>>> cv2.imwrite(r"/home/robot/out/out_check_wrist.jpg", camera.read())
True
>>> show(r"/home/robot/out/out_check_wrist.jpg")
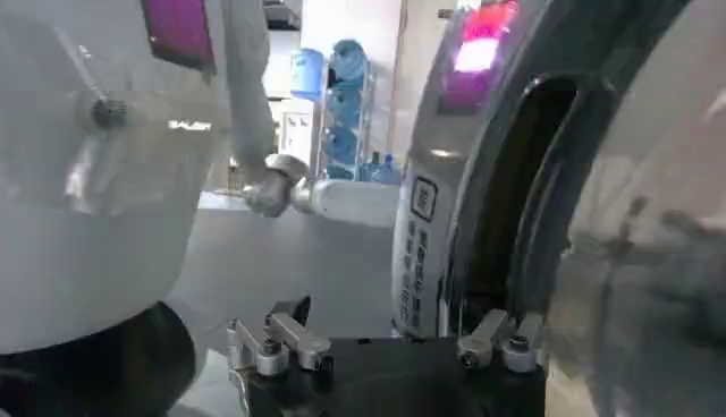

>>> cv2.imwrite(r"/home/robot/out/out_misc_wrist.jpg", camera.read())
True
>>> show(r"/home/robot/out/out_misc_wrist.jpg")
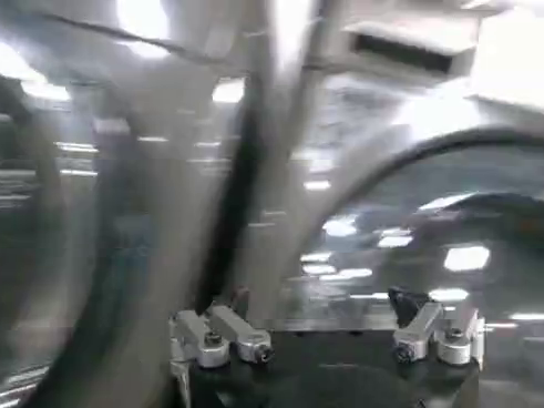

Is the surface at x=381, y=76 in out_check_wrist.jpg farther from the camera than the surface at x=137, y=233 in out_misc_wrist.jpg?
yes

